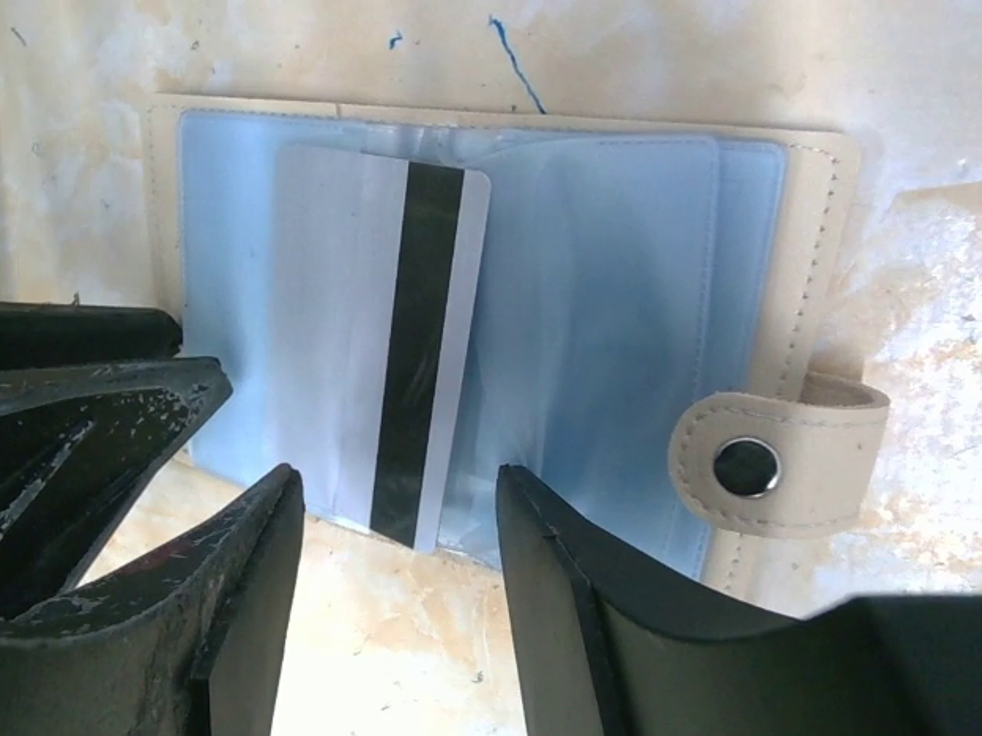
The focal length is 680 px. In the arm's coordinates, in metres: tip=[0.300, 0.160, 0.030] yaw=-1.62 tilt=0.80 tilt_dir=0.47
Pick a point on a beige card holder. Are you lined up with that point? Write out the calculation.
Beige card holder: at (812, 416)
Where the gripper would land, going straight down: (424, 463)
Error right in the picture ≈ 0.076 m
Error up in the picture ≈ 0.025 m
Picture right, in the arm's axes = (cos(yaw), sin(yaw)) = (cos(-1.62), sin(-1.62)) = (-0.049, -0.999)
Picture up, in the arm's axes = (-sin(yaw), cos(yaw)) = (0.999, -0.049)
Move = error right * picture right + error up * picture up = 0.076 * (-0.049, -0.999) + 0.025 * (0.999, -0.049) = (0.021, -0.077) m
Goal = tip + move = (0.300, 0.160) + (0.021, -0.077) = (0.321, 0.083) m
Distance to move = sqrt(0.021^2 + (-0.077)^2) = 0.080 m
Lined up (within 0.02 m)? 0.080 >= 0.02, so no
